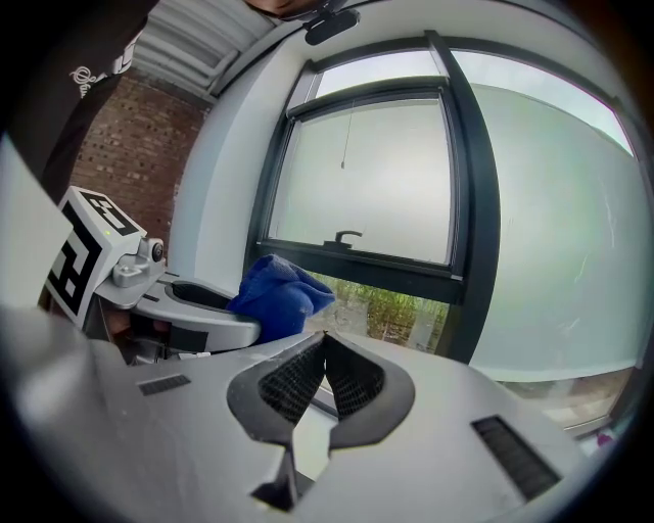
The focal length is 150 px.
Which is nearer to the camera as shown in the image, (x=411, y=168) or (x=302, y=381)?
(x=302, y=381)

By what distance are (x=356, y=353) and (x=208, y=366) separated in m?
0.074

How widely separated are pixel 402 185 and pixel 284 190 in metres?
0.538

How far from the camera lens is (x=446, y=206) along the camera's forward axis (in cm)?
39.4

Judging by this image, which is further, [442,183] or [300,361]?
[442,183]

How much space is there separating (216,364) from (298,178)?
76.9 centimetres

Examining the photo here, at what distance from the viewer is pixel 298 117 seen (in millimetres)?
606

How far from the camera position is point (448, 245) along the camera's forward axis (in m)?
0.395

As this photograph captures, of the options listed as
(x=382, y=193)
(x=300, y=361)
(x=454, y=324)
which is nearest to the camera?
(x=300, y=361)

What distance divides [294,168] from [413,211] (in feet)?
1.918

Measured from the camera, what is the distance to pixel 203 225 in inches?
20.40

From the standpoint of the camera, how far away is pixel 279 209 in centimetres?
73.3

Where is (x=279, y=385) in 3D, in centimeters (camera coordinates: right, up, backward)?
(-2.3, -6.2, -6.2)

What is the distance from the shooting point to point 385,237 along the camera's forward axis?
49.9 cm

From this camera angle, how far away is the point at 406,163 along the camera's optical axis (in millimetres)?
446

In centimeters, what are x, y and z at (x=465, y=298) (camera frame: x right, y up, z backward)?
(35.2, -9.8, -30.9)

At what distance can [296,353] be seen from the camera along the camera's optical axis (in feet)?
0.246
